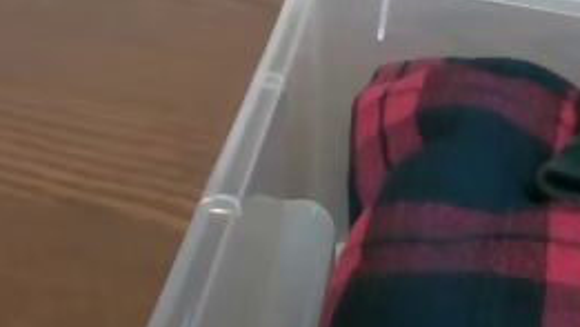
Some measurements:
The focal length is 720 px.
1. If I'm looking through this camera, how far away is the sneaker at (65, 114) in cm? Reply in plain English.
I don't see any sneaker in this image.
2. For this photo, is point (478, 58) or point (412, 172) closer to the camera? Reply in plain English.
Pretty sure it's point (412, 172).
3. In this photo, does the container wall at (234, 323) lie less than 30 cm from the point the shot was taken from?
yes
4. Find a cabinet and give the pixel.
I can't spot any cabinet.
